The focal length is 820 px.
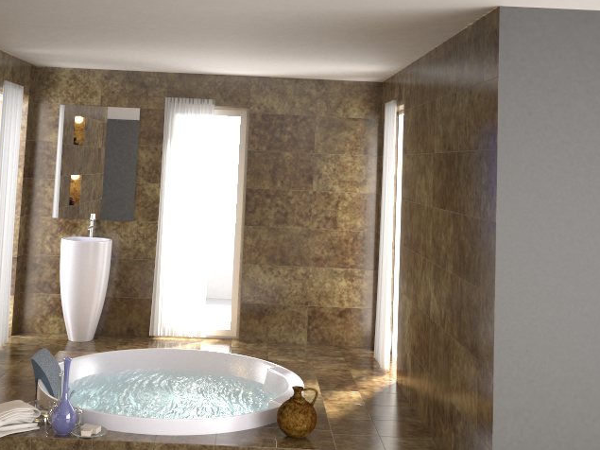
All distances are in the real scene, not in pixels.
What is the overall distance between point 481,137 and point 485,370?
3.82ft

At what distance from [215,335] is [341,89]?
8.61 ft

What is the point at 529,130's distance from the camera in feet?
13.3

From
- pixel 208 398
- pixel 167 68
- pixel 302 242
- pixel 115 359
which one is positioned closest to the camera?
pixel 208 398

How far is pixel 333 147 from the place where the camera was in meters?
7.83

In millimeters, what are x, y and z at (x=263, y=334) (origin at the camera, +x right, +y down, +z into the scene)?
(-351, 995, 7926)

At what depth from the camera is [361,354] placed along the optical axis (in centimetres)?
766

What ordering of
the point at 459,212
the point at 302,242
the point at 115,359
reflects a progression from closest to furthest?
the point at 459,212 → the point at 115,359 → the point at 302,242

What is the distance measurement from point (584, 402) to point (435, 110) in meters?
2.10

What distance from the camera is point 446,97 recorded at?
5.14m

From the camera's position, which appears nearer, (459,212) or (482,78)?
(482,78)

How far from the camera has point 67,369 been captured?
4.71 m

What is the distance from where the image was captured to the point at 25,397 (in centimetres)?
536

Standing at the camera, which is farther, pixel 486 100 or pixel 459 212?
pixel 459 212

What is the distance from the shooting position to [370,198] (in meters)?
7.88

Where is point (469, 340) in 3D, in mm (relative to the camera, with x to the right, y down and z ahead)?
(899, 599, 4581)

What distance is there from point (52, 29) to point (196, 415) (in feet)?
8.76

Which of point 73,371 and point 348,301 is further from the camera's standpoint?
point 348,301

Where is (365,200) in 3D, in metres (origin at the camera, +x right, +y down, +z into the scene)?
(0.62, -0.24, 7.89)

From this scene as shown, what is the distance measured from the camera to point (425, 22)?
4.53 meters

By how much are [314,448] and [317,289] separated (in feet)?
10.6

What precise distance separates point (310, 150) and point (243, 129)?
686 mm

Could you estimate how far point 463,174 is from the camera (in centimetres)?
471
